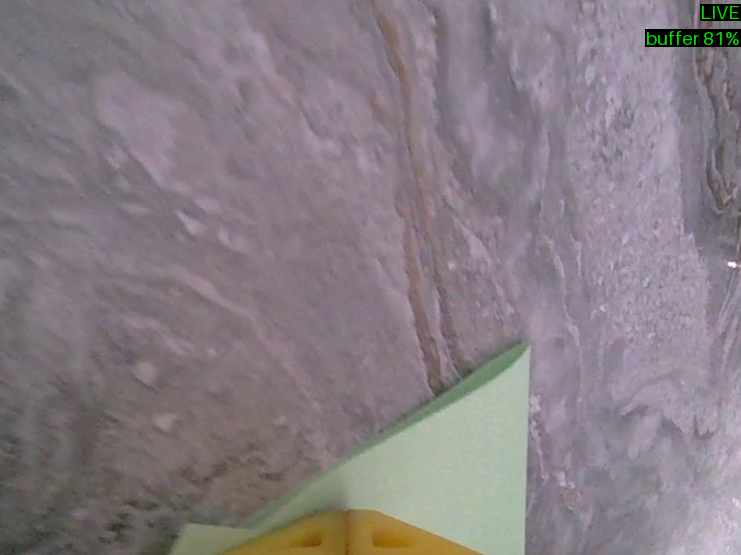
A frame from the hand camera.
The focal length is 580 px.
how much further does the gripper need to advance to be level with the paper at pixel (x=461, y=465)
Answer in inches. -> about 0.9 in
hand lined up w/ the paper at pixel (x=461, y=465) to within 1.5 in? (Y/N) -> Y
